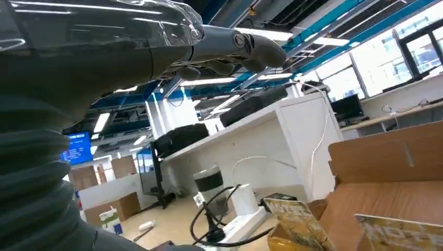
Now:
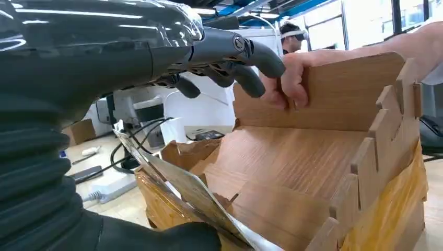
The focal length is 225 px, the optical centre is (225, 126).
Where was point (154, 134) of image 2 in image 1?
[215, 202]
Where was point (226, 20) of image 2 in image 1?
[276, 90]
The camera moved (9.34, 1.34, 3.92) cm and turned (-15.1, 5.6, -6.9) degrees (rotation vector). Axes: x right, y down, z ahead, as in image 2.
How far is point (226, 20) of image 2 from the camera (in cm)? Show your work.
Same point in image 1: (276, 90)
Lens distortion: small
Without the rotation = (276, 90) rotated by (15.1, -5.6, 6.9) degrees = (264, 32)
Shift in x = 264 - 226 = 38 px
Pixels from centre = 264 - 225 = 39 px
Depth = (focal length * move right - pixels from centre * move ahead) / shift = (225 * 9.34 - 39 * 3.92) / 38 = (2101.5 - 152.88) / 38 = 1948.62 / 38 = 51.3 cm
